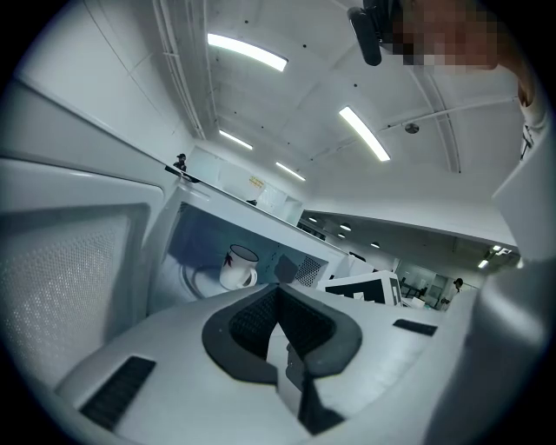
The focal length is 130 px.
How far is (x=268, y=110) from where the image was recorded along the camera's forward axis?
3.099m

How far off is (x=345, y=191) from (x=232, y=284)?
14.568ft

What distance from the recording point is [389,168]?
105.12 inches

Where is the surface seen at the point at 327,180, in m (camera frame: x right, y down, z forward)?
(1.975, -1.590, 4.940)

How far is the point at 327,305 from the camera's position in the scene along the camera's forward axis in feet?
0.210

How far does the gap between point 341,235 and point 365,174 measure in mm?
2946

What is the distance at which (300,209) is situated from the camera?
18.391 ft

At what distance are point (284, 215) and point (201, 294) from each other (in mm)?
5295

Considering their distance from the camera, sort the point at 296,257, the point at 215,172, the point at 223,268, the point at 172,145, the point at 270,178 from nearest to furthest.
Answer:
the point at 223,268, the point at 296,257, the point at 172,145, the point at 215,172, the point at 270,178

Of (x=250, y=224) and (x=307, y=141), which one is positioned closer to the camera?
(x=250, y=224)

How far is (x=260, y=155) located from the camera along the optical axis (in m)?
5.206

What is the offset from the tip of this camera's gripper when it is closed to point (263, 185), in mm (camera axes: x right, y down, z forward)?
(-33, -117, 125)

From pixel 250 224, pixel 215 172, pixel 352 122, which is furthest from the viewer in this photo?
pixel 215 172

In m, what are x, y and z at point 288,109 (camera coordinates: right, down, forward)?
(0.291, -2.861, 2.782)

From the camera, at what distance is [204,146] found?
4.496m

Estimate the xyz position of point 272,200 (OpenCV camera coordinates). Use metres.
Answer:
(-0.216, -0.825, 5.409)

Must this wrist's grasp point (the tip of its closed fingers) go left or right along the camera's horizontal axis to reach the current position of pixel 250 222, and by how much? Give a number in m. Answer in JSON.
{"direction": "left", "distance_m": 0.045}

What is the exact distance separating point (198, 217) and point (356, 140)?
373.3 centimetres

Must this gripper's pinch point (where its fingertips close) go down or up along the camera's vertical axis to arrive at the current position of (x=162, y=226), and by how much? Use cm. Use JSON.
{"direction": "up", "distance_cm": 4.6}

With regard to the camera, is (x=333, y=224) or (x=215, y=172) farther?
(x=333, y=224)

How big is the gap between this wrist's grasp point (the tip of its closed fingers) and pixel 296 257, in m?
0.247

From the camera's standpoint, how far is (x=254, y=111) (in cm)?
329.9

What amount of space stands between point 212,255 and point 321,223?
18.583ft

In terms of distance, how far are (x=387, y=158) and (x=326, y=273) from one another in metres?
2.561

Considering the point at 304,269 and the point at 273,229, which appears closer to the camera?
the point at 273,229

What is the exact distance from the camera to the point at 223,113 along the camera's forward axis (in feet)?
12.390

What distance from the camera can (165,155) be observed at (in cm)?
300.2
